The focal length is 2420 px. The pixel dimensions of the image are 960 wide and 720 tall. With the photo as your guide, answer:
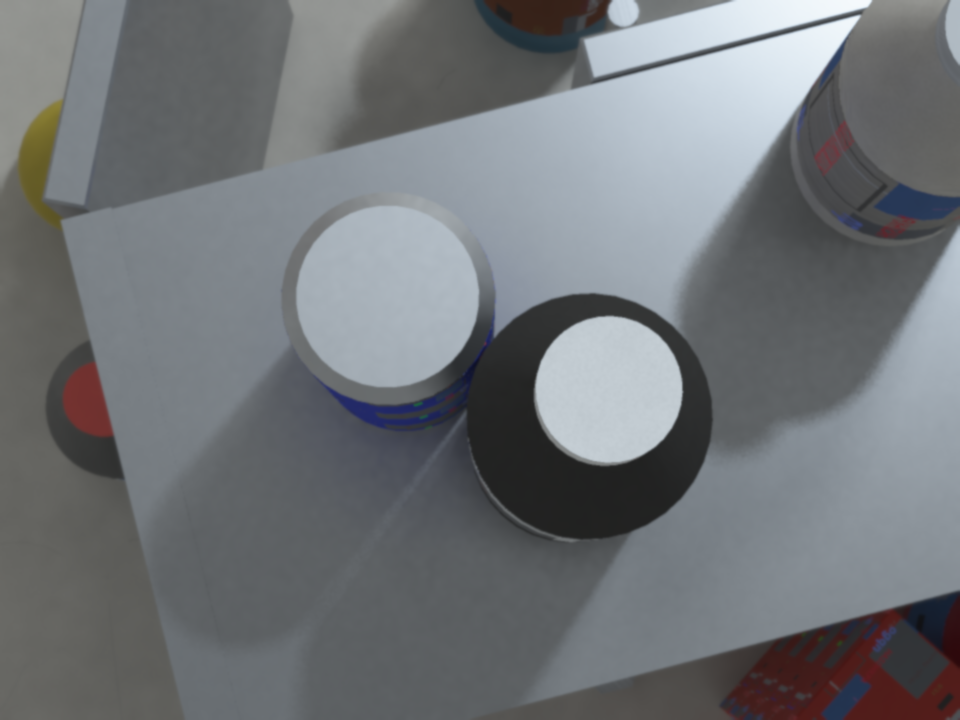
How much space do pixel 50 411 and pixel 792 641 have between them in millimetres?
343

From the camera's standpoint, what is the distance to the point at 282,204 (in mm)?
731

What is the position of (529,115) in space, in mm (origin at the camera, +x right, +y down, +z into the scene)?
(15, -74, 733)

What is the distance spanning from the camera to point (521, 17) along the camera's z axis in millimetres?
1089

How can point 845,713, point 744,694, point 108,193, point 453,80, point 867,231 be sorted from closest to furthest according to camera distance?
point 867,231 < point 108,193 < point 845,713 < point 744,694 < point 453,80

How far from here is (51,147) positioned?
1.087 meters

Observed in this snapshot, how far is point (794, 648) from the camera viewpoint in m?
1.058

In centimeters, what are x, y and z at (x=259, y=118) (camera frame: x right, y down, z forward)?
(-10.0, -11.0, 109.9)

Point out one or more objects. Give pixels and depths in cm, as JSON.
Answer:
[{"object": "can", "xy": [391, 308], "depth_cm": 59.4}]

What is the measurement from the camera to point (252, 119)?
1.075 m

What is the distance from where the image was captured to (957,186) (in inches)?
24.13

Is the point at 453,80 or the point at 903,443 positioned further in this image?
the point at 453,80

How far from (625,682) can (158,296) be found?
0.454 metres

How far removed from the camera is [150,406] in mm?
726

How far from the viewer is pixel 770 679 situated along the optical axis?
104.8 cm

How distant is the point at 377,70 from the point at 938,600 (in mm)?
362

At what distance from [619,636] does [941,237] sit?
155 millimetres

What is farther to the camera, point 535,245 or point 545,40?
point 545,40
